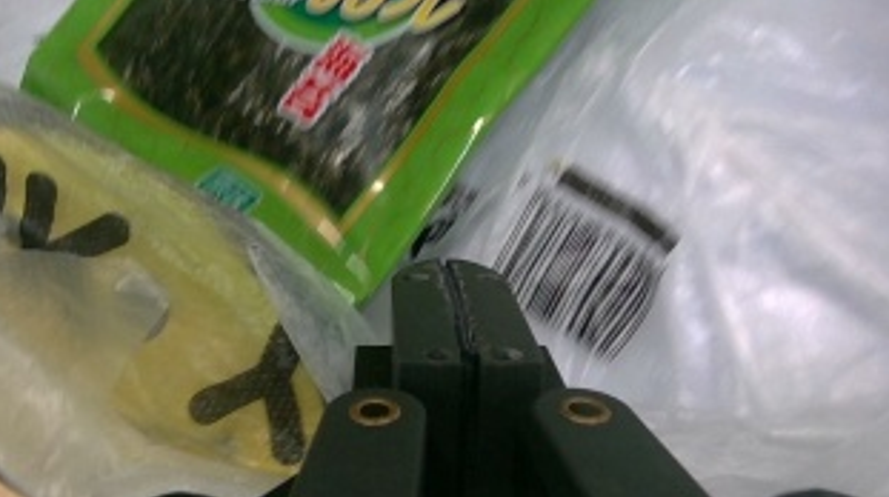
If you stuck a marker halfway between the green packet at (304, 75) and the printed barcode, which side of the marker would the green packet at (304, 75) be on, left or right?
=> left
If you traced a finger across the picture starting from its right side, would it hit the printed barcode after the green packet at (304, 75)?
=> no
